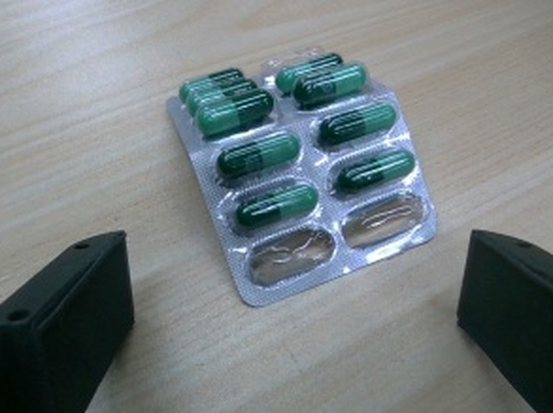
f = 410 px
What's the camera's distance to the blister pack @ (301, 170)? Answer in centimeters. 10.5 centimeters
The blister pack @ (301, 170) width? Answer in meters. 0.058 meters
